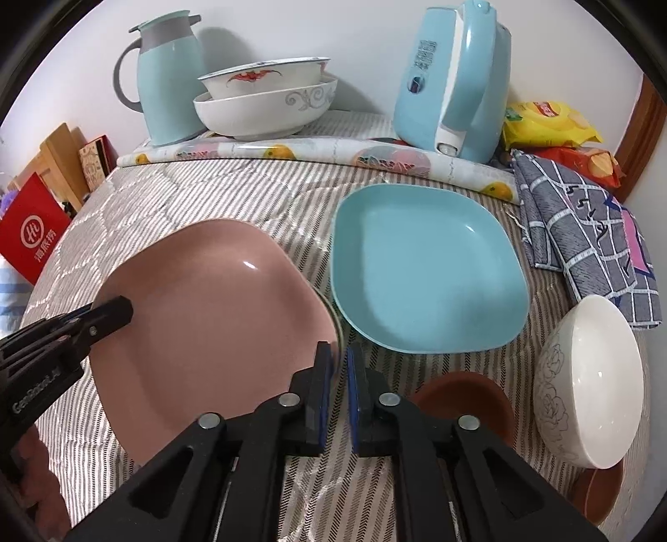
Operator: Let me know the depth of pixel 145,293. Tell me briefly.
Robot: Somewhere near 14.3 cm.
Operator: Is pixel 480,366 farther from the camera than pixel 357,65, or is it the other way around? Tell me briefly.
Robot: Pixel 357,65, I'd say.
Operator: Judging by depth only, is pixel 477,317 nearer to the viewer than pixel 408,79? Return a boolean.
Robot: True
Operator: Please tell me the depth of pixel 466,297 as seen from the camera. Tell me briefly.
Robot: It's roughly 17.3 cm from the lens.
